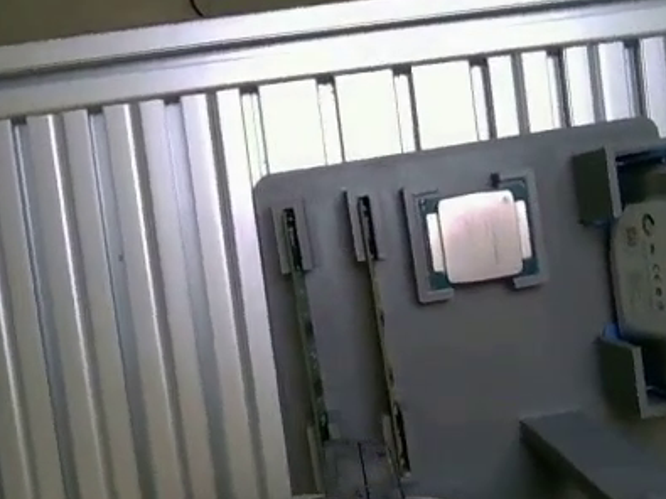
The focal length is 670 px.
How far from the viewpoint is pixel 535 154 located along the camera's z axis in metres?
0.342

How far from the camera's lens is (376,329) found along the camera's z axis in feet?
1.100

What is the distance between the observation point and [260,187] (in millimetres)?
338

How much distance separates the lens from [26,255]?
338 millimetres

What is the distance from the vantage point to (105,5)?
1191 mm

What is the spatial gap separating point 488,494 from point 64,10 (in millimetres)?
1164

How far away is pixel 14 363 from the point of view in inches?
13.29

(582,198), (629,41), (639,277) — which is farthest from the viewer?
(629,41)

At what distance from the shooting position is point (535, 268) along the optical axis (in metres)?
0.331

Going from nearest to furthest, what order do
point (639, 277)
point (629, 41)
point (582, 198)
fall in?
point (639, 277) → point (582, 198) → point (629, 41)

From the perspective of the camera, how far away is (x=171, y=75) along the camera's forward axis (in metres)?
0.341

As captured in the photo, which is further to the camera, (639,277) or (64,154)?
(64,154)

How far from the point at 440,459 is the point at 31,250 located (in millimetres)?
239

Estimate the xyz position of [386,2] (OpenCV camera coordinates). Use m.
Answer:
(0.027, -0.126, 0.345)

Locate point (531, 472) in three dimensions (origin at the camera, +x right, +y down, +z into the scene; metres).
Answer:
(0.102, 0.115, 0.341)

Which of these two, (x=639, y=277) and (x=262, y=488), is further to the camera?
(x=262, y=488)

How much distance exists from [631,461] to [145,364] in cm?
23.0

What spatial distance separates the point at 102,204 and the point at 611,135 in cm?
26.4

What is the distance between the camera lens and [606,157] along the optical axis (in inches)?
11.99

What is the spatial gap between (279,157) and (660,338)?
19.9 cm

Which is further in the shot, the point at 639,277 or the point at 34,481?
the point at 34,481

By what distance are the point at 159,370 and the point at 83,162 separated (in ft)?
0.376

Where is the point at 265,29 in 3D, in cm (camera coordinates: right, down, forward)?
(-3.5, -11.3, 34.2)
